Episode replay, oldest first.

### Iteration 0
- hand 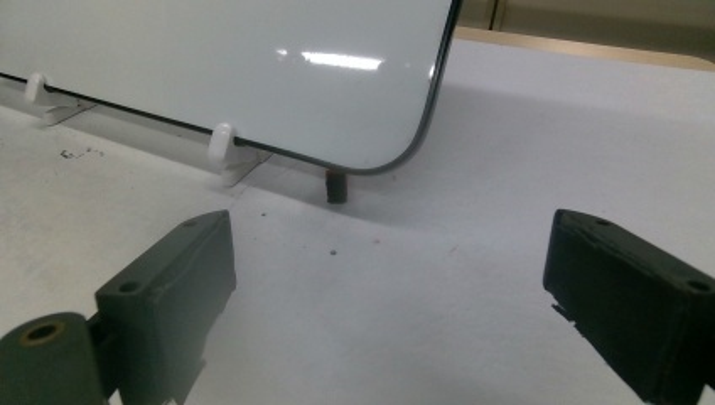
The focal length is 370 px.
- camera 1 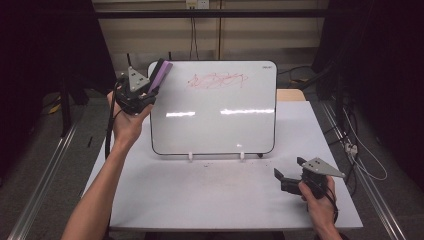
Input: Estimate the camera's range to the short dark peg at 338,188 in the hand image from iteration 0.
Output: 19.5 cm
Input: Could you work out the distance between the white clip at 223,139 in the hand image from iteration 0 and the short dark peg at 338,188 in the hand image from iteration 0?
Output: 6.7 cm

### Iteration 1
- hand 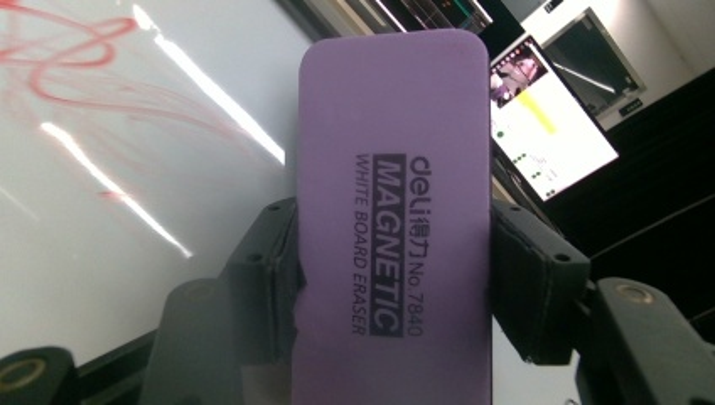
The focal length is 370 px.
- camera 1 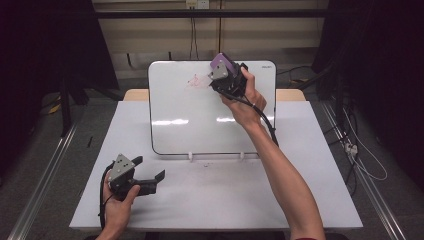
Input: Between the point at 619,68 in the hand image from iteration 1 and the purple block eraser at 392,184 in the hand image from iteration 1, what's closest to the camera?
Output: the purple block eraser at 392,184 in the hand image from iteration 1
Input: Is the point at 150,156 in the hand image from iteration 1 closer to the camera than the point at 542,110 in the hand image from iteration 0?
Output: yes
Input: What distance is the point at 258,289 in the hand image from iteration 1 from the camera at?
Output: 6.9 cm
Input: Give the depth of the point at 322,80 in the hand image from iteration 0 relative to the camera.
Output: 18.2 cm
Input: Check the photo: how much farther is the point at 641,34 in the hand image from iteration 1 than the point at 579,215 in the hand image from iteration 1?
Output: 154.9 cm
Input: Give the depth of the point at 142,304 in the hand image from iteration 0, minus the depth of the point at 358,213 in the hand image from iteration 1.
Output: -2.5 cm
